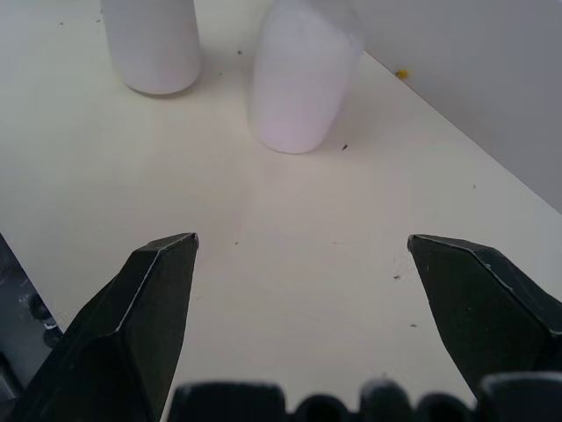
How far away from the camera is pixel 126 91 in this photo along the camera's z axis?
32.0 centimetres

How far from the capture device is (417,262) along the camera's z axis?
100mm

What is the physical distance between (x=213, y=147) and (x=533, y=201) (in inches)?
13.43

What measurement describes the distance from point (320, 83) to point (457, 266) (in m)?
0.202

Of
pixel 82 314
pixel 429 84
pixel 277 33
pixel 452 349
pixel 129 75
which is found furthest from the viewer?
pixel 429 84

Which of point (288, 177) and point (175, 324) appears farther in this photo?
point (288, 177)

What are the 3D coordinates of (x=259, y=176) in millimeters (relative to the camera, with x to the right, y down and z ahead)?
(-15, -31, 310)

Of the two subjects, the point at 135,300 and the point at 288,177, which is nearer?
the point at 135,300

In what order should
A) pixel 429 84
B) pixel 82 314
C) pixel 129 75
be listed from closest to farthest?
pixel 82 314, pixel 129 75, pixel 429 84

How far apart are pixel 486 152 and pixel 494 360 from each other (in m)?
0.386

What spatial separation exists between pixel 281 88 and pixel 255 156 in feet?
0.253

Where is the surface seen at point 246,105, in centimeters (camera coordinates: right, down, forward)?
(-3.0, -10.4, 34.5)

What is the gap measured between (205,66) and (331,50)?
6.75 inches

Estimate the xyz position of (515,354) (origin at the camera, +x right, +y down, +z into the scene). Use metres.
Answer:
(0.044, 0.027, 0.063)

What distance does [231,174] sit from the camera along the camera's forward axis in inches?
11.98

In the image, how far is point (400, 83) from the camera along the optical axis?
1.358 feet

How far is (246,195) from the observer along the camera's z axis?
29.7 centimetres

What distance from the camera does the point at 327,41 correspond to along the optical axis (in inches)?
9.01

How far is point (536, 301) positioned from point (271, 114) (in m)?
0.246

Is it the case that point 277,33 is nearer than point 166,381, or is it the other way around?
point 166,381

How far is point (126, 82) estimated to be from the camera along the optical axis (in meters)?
0.310

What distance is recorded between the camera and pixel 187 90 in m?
0.339

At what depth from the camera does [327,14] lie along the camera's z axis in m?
0.218
